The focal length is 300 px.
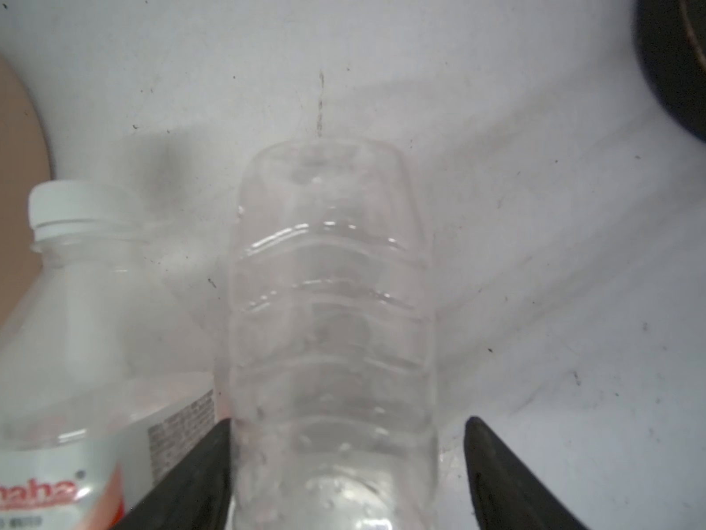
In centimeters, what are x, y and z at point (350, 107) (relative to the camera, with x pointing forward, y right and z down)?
(13.7, -0.1, -6.8)

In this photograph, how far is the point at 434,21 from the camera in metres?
0.136

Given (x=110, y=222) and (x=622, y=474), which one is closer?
(x=110, y=222)

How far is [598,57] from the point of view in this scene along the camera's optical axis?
131 mm

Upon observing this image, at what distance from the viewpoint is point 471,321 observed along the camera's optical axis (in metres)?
0.129

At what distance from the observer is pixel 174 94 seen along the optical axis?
0.467 feet

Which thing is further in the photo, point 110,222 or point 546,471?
point 546,471

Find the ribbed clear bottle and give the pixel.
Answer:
(327, 321)

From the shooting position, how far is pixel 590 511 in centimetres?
12.3

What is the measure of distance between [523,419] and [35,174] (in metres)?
0.243

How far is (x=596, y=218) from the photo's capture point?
128mm

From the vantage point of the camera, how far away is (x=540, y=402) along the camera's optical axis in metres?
0.126

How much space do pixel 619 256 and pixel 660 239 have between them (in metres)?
0.018

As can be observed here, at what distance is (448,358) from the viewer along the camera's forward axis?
129 mm

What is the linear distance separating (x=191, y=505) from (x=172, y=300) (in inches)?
3.68

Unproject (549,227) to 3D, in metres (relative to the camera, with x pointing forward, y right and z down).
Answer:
(0.129, 0.085, -0.015)

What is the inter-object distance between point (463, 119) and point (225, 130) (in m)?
0.111

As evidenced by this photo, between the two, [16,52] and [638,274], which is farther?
[16,52]
